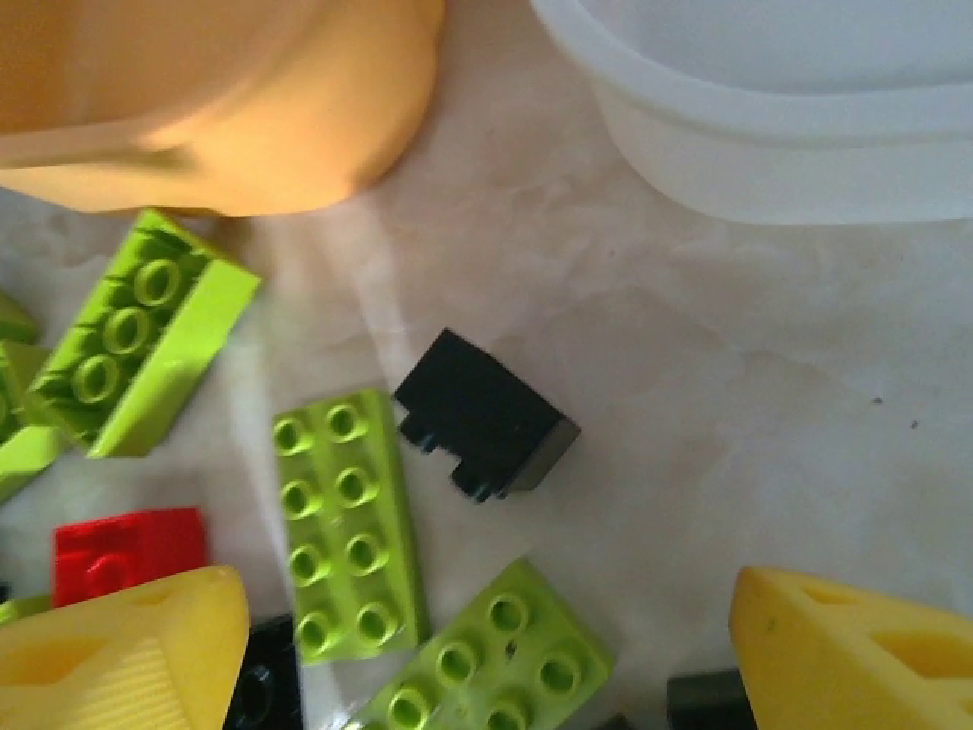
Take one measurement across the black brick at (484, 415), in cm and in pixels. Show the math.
Physical size ≈ 2.0 cm
Opposite edges: (453, 454), (516, 376)
Apparent size = sqrt((516 - 453)^2 + (454 - 376)^2) = 100 px
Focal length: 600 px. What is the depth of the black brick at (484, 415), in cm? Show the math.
Distance = focal length * physical size / apparent size = 600 * 2.0 / 100 = 12.0 cm
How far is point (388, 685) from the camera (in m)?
0.138
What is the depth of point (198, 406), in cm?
17.8
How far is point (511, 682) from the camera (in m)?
0.130
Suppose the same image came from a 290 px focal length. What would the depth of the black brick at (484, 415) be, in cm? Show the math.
Distance = focal length * physical size / apparent size = 290 * 2.0 / 100 = 5.8 cm
